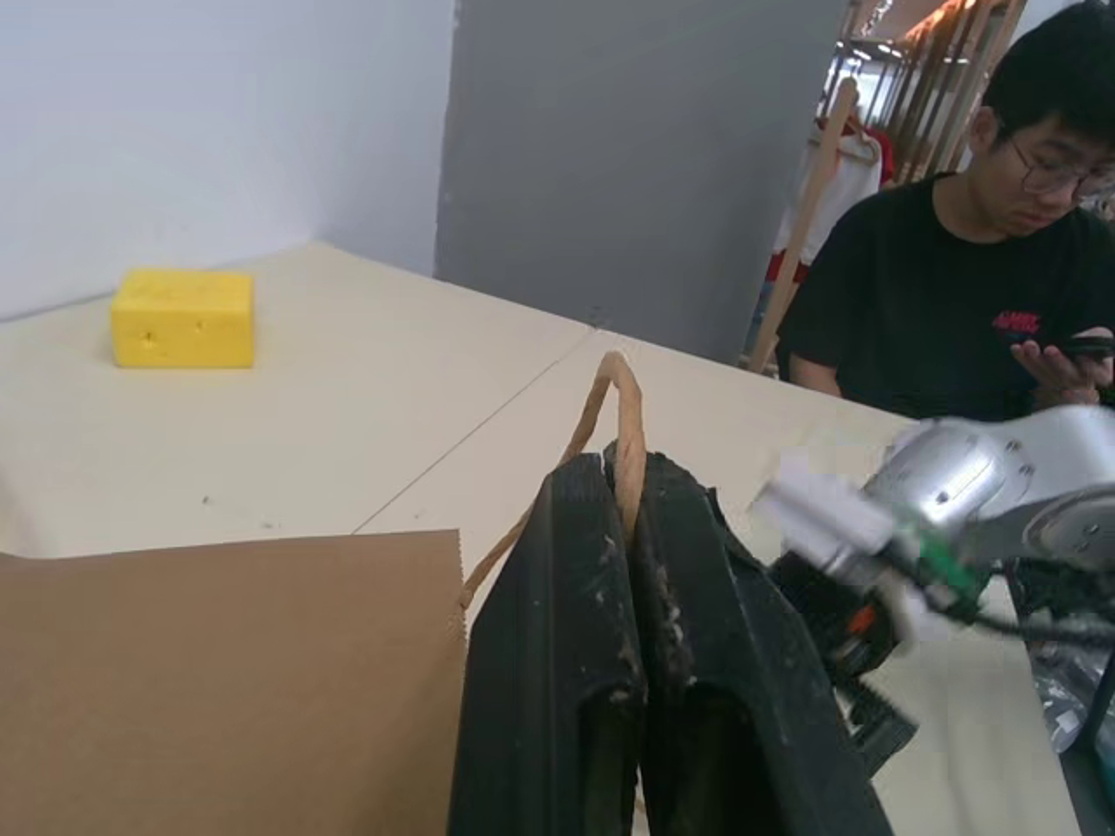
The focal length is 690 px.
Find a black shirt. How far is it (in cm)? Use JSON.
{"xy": [915, 312], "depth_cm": 90.6}
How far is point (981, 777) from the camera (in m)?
0.32
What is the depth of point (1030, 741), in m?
0.35
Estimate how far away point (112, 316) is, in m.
0.48
